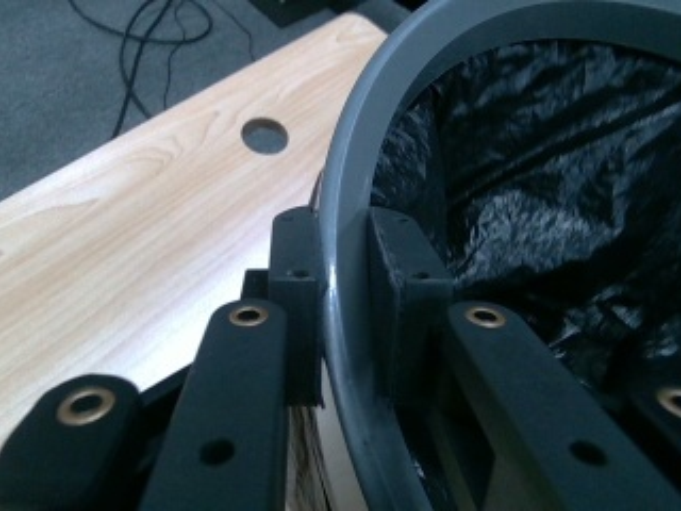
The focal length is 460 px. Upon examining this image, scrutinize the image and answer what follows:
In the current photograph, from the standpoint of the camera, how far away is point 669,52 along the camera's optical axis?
190mm

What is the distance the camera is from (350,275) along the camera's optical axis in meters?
0.097

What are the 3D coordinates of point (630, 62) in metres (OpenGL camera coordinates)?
(0.117, 0.078, -0.192)

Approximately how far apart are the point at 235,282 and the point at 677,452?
1.177 ft

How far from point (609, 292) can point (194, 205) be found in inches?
12.89

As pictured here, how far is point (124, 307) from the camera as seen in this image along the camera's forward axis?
14.02 inches

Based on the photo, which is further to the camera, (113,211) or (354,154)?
(113,211)

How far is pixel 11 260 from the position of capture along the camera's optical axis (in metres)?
0.349

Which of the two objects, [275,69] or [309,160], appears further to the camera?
[275,69]

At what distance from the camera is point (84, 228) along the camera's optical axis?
37.7 cm

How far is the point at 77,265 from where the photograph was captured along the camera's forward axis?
36.2cm

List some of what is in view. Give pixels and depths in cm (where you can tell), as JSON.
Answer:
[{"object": "ring", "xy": [341, 160]}, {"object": "bag", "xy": [582, 192], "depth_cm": 21.0}]

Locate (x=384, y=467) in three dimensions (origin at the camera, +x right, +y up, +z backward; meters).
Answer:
(0.007, -0.036, -0.080)

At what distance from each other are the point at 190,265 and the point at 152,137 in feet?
0.471

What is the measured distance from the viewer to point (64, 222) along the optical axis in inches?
14.77

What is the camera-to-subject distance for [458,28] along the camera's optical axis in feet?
0.496

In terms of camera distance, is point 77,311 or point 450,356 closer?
point 450,356

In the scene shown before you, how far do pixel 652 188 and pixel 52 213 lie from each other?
1.366ft
